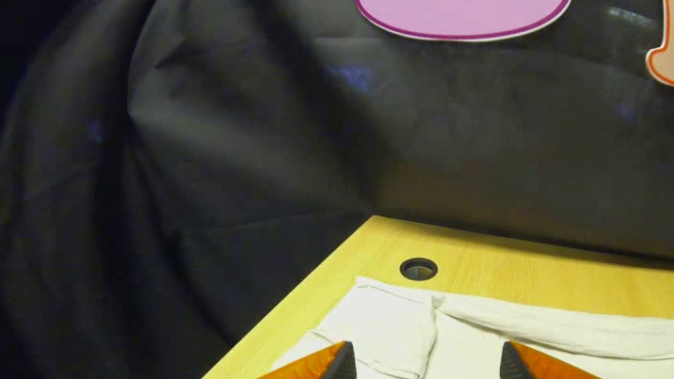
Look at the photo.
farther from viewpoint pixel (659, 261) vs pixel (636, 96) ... pixel (659, 261)
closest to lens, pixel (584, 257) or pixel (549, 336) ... pixel (549, 336)
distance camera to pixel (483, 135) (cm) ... 33.9
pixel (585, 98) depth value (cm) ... 24.0
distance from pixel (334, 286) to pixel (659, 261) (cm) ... 52.8
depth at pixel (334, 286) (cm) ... 38.5
